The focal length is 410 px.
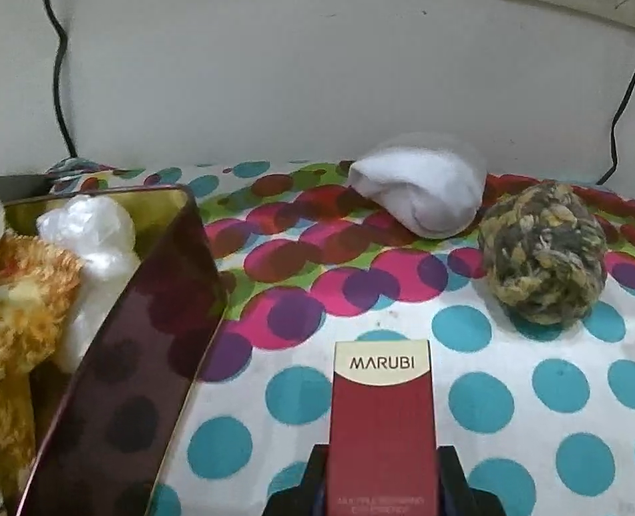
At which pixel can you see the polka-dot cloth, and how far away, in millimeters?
(577,460), 105 millimeters

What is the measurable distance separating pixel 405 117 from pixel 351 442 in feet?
0.67

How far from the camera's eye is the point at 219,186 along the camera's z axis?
0.26 metres

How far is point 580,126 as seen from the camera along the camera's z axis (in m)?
0.21

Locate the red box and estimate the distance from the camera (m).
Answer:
[381,440], 0.096 m

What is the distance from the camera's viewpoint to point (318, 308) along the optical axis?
0.559ft

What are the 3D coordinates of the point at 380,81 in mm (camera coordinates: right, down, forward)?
(34, -108, 229)

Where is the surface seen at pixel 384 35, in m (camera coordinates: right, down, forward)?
(0.032, -0.130, 0.209)

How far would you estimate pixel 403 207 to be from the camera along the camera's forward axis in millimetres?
182

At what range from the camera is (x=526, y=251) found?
0.433 ft

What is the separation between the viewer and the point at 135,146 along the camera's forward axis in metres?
0.29

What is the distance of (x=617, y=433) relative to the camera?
109 millimetres

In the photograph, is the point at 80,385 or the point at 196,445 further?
the point at 196,445

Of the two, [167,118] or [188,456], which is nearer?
[188,456]

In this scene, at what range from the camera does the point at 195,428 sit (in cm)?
13.4

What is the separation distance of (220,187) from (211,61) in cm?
8.5

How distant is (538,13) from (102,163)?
32.4 cm

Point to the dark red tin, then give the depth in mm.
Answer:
(123, 394), 108 mm

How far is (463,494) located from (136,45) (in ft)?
0.99

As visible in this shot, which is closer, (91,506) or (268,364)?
(91,506)
